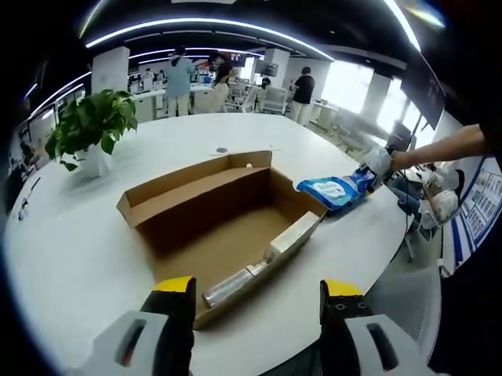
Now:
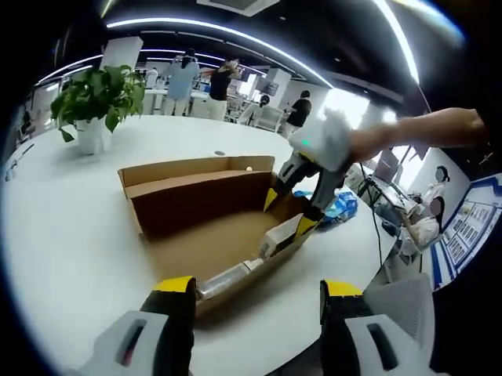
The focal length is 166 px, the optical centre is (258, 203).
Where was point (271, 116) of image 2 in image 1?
[275, 96]
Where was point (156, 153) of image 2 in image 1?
[159, 163]
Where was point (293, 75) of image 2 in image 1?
[292, 53]
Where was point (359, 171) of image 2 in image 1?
[372, 143]
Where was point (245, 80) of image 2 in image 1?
[243, 65]
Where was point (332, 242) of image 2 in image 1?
[343, 229]
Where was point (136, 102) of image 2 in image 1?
[128, 118]
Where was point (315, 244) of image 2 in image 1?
[325, 234]
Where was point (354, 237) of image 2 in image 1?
[366, 222]
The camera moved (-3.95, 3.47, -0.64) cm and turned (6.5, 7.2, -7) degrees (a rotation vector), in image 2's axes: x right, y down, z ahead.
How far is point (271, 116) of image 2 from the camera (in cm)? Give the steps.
In image 1: (275, 96)
Lens distortion: too large to triangulate
Depth by eye ≈ 295.3 cm
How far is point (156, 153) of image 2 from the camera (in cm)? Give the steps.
In image 1: (159, 163)
Lens distortion: too large to triangulate
Depth by eye ≈ 42.6 cm
